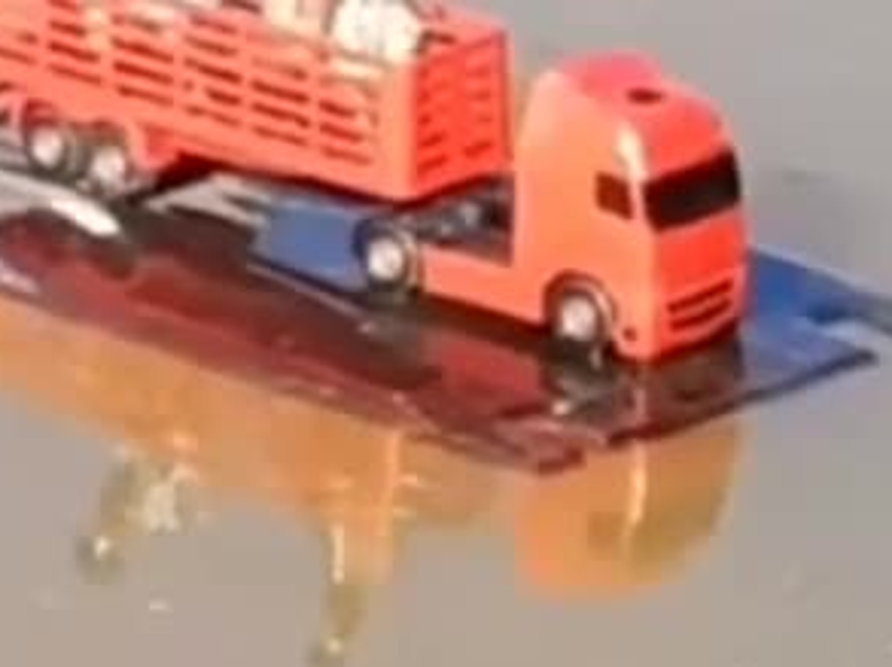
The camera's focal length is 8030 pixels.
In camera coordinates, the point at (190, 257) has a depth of 3.7 m.
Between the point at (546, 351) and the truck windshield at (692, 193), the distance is 0.1 m.
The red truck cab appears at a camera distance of 3.5 m.
